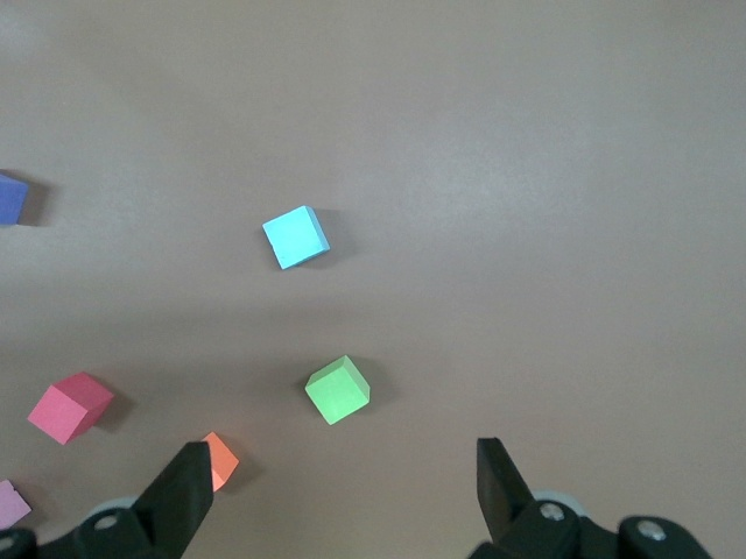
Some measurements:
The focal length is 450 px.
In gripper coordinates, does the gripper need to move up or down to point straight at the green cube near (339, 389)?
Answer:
down
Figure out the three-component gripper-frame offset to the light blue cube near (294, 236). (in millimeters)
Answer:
left 86 millimeters, up 68 millimeters and forward 407 millimeters
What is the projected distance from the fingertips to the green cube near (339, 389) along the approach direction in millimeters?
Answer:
402 millimeters
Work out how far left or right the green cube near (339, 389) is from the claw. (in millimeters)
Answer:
left 31 millimeters
